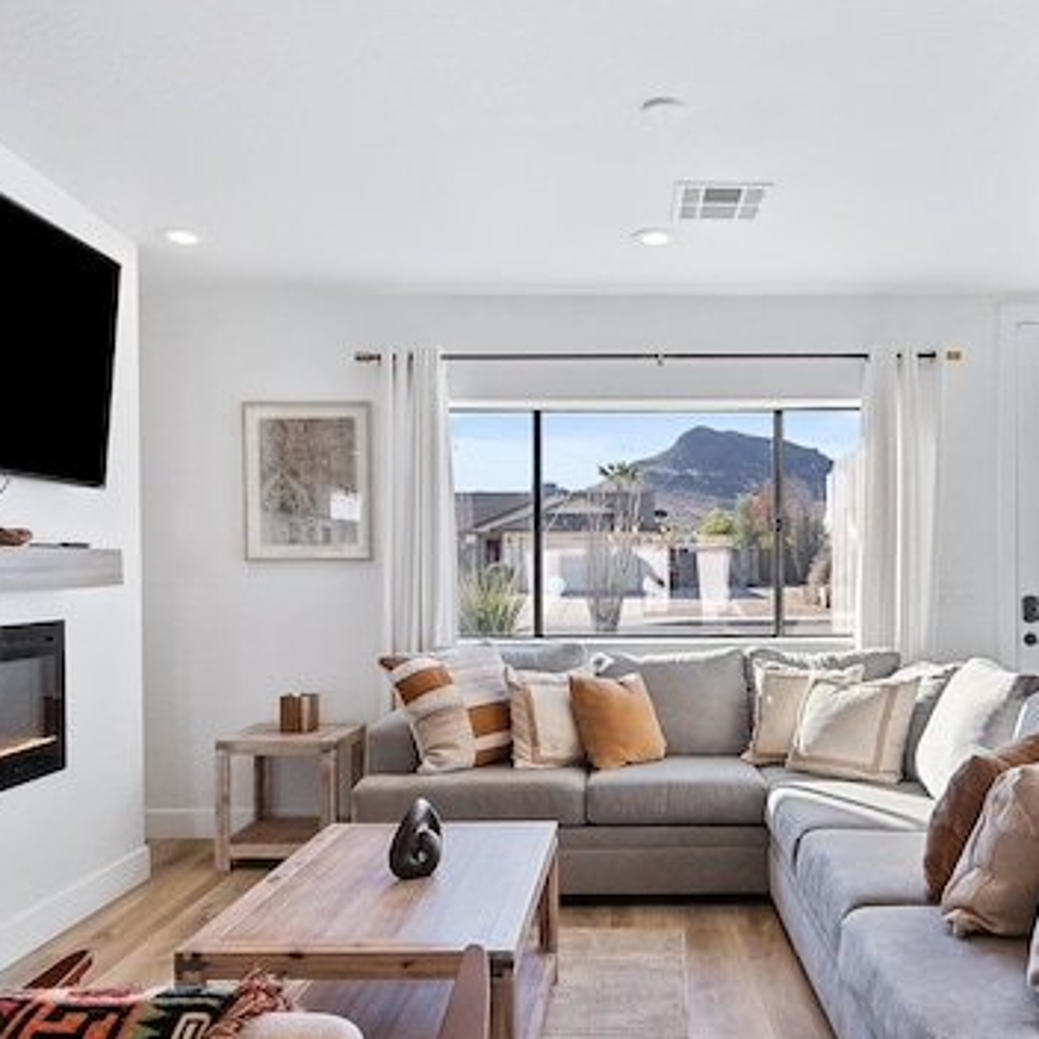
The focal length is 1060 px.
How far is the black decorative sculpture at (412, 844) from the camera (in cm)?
259.0
